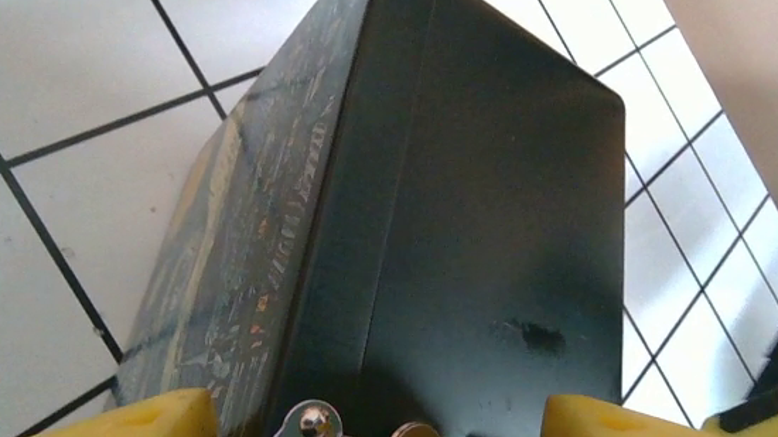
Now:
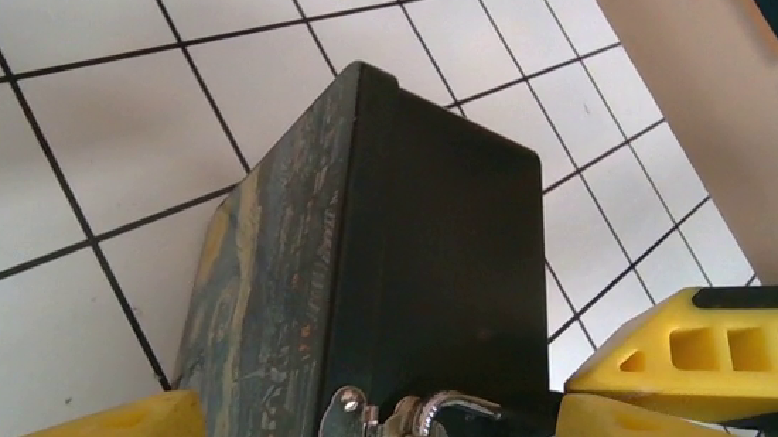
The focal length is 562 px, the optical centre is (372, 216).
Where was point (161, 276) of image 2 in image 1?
[97, 208]
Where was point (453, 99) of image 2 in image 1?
hidden
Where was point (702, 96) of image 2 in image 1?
out of view
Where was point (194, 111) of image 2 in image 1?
[128, 5]
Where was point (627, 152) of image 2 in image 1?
[636, 61]
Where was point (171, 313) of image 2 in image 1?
[112, 253]
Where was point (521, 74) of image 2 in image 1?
out of view
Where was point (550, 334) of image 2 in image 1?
hidden
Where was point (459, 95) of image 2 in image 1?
hidden
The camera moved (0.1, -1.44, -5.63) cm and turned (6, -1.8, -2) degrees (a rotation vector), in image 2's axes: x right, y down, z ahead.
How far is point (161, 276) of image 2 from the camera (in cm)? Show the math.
Match in image 1: (97, 208)
Lens distortion: small
With the camera's turn undone = (97, 208) rotated by (-6, 1.8, 2) degrees = (117, 257)
Disparity in x = 117 - 161 = -44 px
Pixels from centre = 117 - 372 = -255 px
Depth = (focal length * move right - pixels from centre * move ahead) / disparity = (562 * 0.1 - (-255) * (-5.63)) / (-44) = (56.2 - 1435.65) / (-44) = -1379.45 / (-44) = 31.4 cm
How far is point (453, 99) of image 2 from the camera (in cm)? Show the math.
Match in image 1: hidden, so can't triangulate
Estimated depth ~ 46.8 cm
